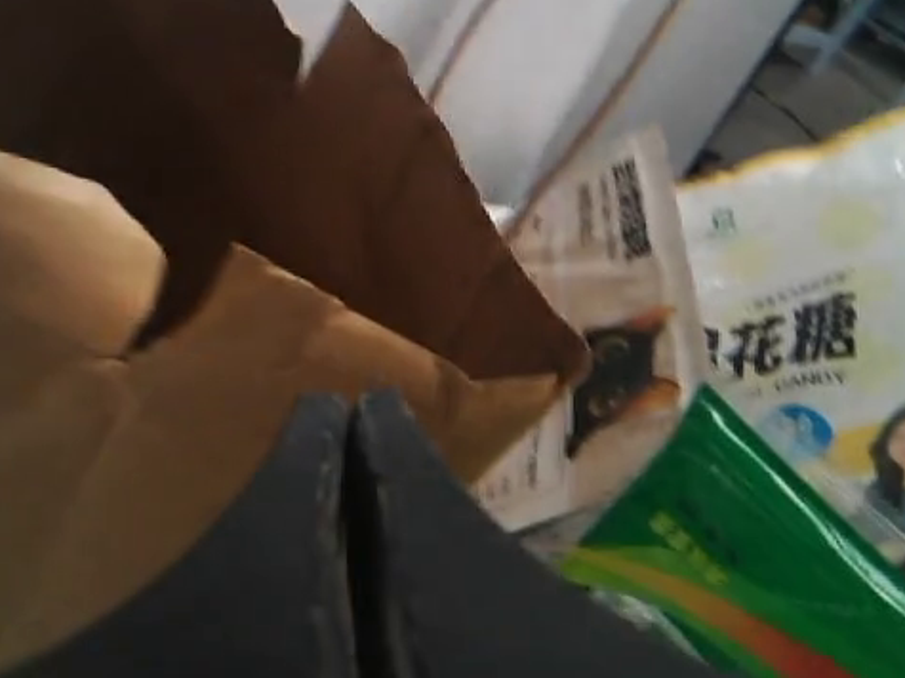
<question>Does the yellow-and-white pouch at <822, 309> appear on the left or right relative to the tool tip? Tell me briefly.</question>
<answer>Right for the yellow-and-white pouch at <822, 309>.</answer>
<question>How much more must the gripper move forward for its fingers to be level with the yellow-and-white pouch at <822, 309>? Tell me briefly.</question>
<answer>Something like 26.4 centimeters.</answer>
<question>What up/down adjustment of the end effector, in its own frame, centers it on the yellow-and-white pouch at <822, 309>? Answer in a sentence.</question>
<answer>You'd move 9.3 centimeters down.</answer>
